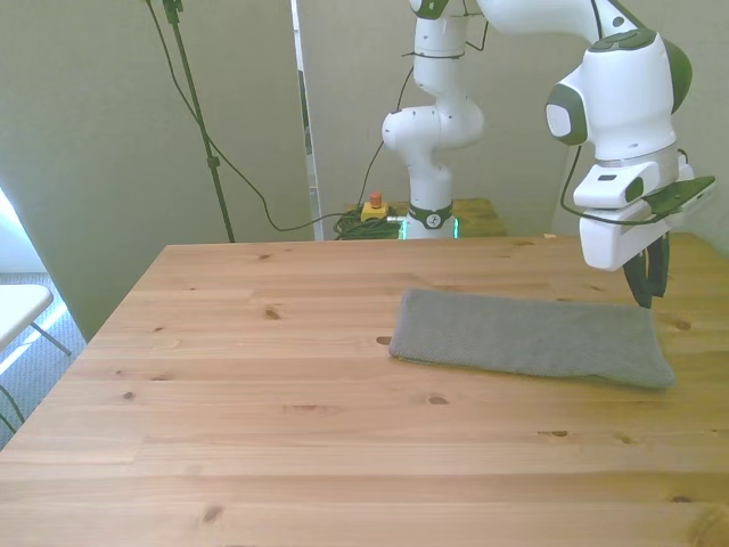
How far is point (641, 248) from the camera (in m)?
0.586
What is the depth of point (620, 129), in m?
0.522
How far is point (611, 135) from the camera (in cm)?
53.4
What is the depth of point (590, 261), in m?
0.569
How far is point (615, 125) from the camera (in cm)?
52.3
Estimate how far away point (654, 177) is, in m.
0.526
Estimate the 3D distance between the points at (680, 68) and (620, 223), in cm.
21.8
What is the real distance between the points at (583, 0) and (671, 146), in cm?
27.6
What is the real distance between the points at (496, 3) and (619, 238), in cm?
40.6
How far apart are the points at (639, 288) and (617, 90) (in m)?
0.273
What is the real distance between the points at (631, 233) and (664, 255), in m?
0.100
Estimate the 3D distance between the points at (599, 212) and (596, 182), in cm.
3.8
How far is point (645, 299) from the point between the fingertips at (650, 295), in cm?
1.9
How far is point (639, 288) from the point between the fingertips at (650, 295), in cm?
3.1
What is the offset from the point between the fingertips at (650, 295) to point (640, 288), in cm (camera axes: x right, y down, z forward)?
-2.5, -1.0, -1.6
